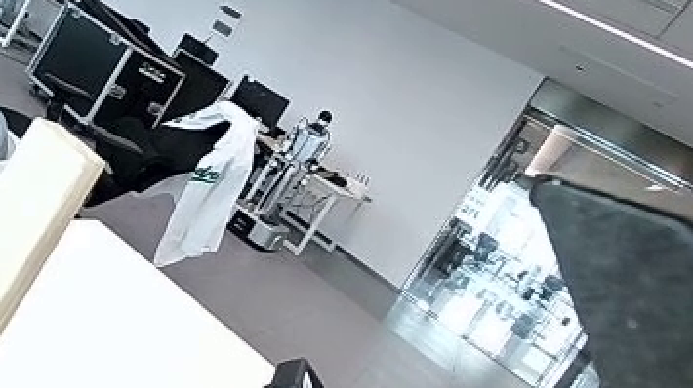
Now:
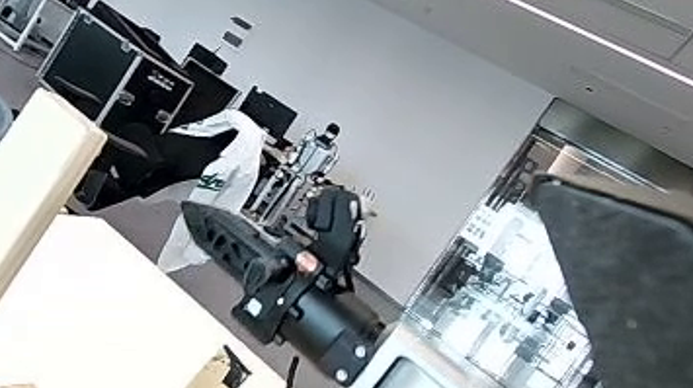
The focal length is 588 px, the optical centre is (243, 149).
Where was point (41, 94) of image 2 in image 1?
[40, 122]
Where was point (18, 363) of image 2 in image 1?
[23, 374]
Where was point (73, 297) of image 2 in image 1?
[73, 303]
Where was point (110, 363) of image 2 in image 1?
[113, 368]
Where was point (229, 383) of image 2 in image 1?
moved
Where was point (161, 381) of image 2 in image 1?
[163, 383]
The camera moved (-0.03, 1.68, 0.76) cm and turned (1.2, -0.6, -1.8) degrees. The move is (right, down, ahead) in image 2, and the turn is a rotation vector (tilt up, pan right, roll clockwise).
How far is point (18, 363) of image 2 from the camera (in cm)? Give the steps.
Match in image 1: (23, 374)
Lens distortion: small
Corrected for the turn = (23, 374) rotated by (-1.2, 0.6, 1.8) degrees = (21, 380)
Parallax in y = 380 - 363 = 17 px
Pixels from centre = 380 - 149 = 231 px
Depth = (focal length * move down - pixels from centre * move ahead) / parallax = (588 * 1.68 - 231 * 0.76) / 17 = (987.84 - 175.56) / 17 = 812.28 / 17 = 47.8 cm
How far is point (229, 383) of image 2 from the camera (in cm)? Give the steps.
Match in image 1: it moved, so can't triangulate
Estimated depth ~ 36.1 cm
